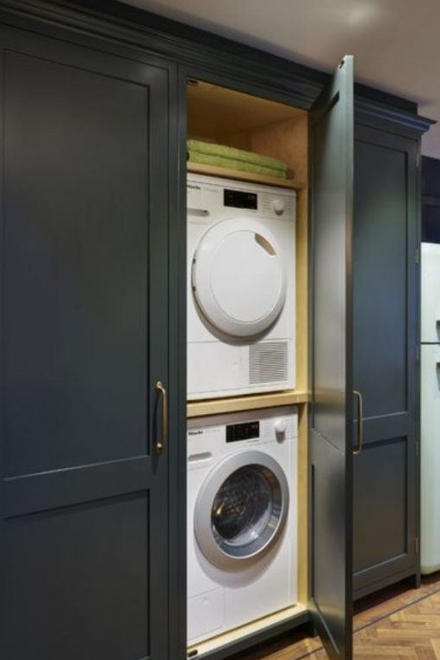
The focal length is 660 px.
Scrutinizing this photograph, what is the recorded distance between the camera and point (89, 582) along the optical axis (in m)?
2.16

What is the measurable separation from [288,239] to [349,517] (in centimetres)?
118

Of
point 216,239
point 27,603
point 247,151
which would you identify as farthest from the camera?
point 247,151

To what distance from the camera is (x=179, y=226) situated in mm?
2348

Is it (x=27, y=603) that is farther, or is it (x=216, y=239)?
(x=216, y=239)

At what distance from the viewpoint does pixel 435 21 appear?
90.7 inches

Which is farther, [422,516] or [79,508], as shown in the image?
[422,516]

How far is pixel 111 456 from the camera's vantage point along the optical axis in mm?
2190

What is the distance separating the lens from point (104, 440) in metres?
2.17

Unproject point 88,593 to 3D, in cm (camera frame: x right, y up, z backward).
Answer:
(-43, -86, -216)

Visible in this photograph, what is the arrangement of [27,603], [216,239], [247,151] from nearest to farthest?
[27,603], [216,239], [247,151]

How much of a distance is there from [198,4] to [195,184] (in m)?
0.60

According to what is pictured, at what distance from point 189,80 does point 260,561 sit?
1899 millimetres

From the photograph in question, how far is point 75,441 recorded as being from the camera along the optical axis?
2.11 metres

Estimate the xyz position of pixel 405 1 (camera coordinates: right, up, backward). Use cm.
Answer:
(61, 108, -214)

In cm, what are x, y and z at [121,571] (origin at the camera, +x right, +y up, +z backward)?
(-33, -81, -223)

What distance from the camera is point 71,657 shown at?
2.12 meters

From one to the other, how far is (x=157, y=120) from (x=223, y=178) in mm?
385

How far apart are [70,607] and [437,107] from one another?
2806mm

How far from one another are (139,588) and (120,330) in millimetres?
892

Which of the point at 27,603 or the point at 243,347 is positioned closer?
the point at 27,603

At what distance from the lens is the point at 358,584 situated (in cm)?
302

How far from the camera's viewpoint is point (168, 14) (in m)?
2.26
